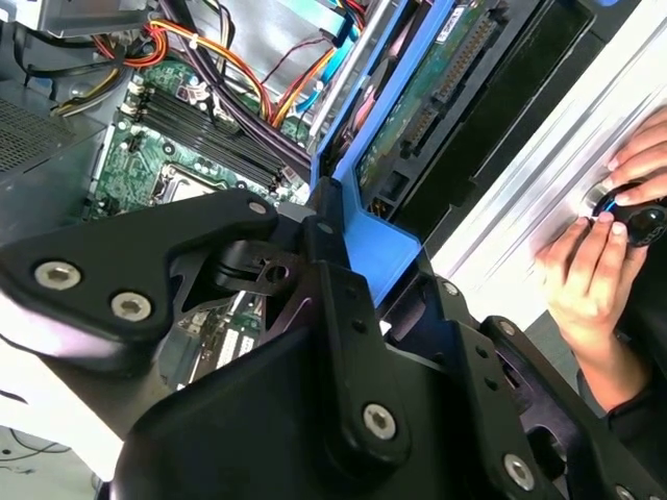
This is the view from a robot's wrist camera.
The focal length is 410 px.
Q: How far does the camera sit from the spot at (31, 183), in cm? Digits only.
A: 29.4
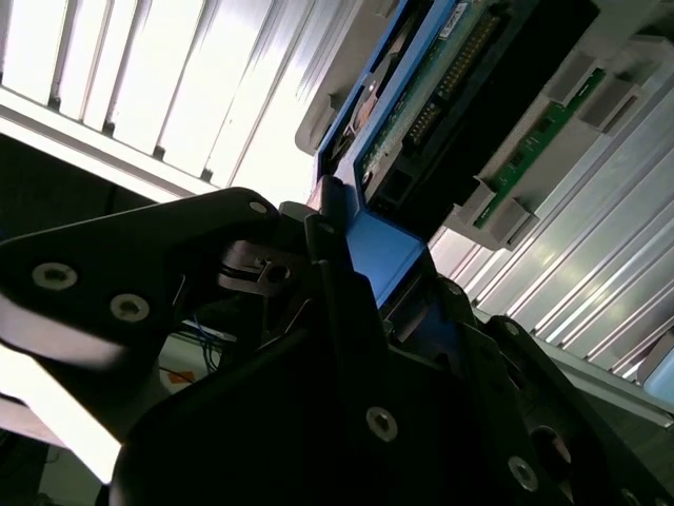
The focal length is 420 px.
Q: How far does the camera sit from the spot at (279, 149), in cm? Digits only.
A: 32.8
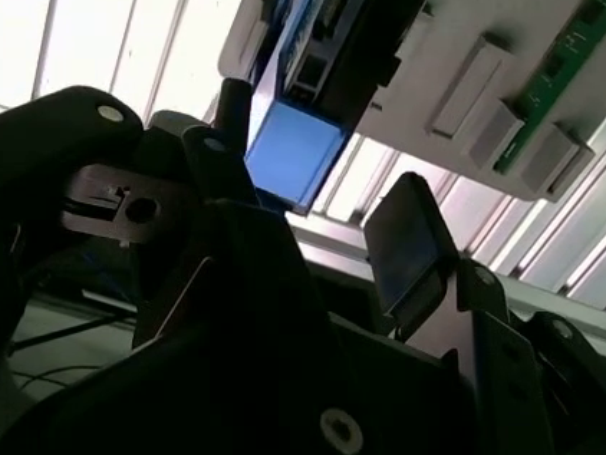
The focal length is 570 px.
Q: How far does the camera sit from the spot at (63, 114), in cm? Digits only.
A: 9.6
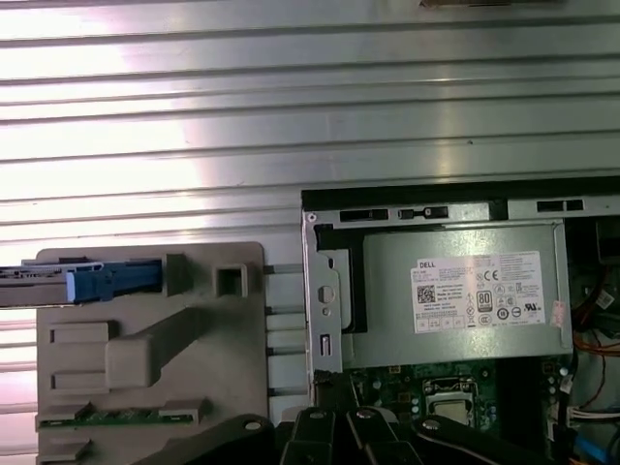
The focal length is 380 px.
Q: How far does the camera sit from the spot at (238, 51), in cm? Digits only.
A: 38.3
